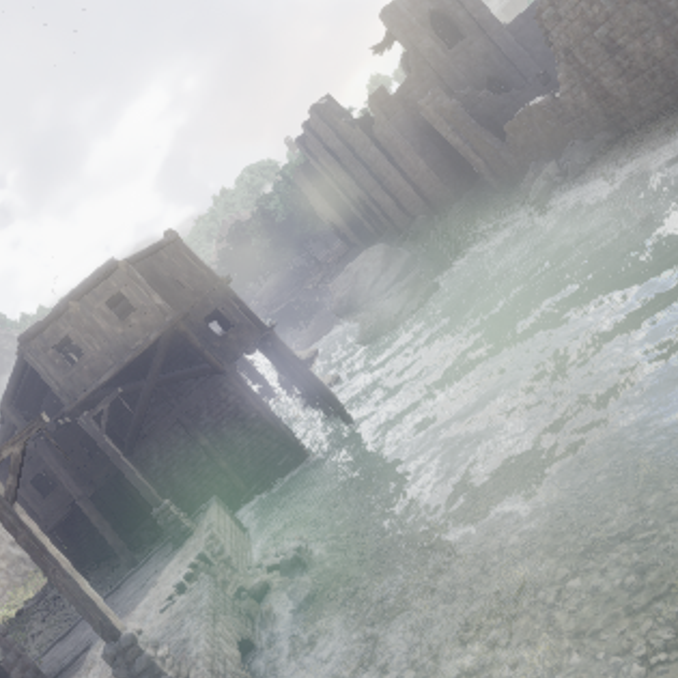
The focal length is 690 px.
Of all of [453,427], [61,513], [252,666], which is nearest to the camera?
[252,666]

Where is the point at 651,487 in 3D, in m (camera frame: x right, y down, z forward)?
(4.60, 2.13, 10.75)

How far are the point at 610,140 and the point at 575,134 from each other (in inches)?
85.6

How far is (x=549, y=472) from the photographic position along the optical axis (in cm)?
1280

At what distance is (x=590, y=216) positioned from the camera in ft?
87.3

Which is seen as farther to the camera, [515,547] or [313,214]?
[313,214]

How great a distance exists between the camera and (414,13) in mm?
44820

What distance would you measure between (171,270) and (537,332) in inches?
559

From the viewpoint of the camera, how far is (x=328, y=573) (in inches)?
631

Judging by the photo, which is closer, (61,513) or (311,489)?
(311,489)

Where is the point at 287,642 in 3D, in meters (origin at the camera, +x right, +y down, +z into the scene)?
(-1.07, 5.92, 14.30)

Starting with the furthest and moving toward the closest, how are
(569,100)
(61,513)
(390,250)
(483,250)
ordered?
(390,250)
(483,250)
(569,100)
(61,513)

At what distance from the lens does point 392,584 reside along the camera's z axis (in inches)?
535

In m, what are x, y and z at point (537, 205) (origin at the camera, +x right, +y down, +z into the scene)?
(9.58, -6.68, 33.59)

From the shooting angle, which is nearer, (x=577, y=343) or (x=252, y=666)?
(x=252, y=666)

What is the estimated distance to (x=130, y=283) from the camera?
24.5 meters

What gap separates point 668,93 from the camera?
88.3ft

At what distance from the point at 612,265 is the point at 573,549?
12.2 meters

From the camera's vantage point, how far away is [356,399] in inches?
1187

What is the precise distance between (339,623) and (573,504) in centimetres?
502

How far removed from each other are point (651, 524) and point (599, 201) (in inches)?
775

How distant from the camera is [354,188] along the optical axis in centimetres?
5949

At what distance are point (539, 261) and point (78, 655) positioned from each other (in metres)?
20.5
